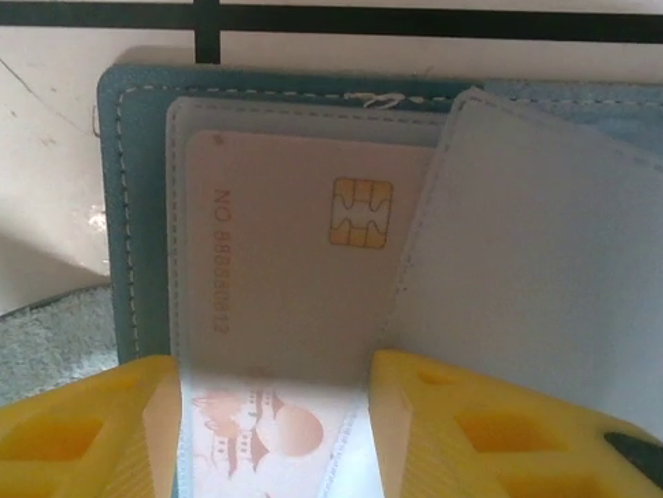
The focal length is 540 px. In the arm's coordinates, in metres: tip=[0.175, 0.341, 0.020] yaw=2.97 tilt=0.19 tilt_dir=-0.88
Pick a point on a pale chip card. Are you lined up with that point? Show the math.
Pale chip card: at (285, 261)
Where the gripper would land: (279, 368)
Offset right in the picture ≈ 0.002 m
Offset up in the picture ≈ 0.022 m
Picture right, in the arm's axes = (cos(yaw), sin(yaw)) = (cos(2.97), sin(2.97)) = (-0.985, 0.171)
Picture up, in the arm's axes = (-sin(yaw), cos(yaw)) = (-0.171, -0.985)
Move = offset right × picture right + offset up × picture up = 0.002 × (-0.985, 0.171) + 0.022 × (-0.171, -0.985) = (-0.006, -0.021) m
New position = tip + move = (0.175, 0.341) + (-0.006, -0.021) = (0.169, 0.320) m
Length of the move = √((-0.006)² + (-0.021)²) = 0.022 m
Lined up (within 0.02 m)? 0.022 ≥ 0.02, so no
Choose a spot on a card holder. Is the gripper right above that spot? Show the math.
Card holder: at (134, 192)
Where the gripper would land: (279, 368)
Offset right in the picture ≈ -0.024 m
Offset up in the picture ≈ 0.032 m
Picture right, in the arm's axes = (cos(yaw), sin(yaw)) = (cos(2.97), sin(2.97)) = (-0.985, 0.171)
Picture up, in the arm's axes = (-sin(yaw), cos(yaw)) = (-0.171, -0.985)
Move = offset right × picture right + offset up × picture up = -0.024 × (-0.985, 0.171) + 0.032 × (-0.171, -0.985) = (0.018, -0.036) m
New position = tip + move = (0.175, 0.341) + (0.018, -0.036) = (0.193, 0.305) m
Length of the move = √(0.018² + (-0.036)²) = 0.040 m
Lined up (within 0.02 m)? 0.040 ≥ 0.02, so no
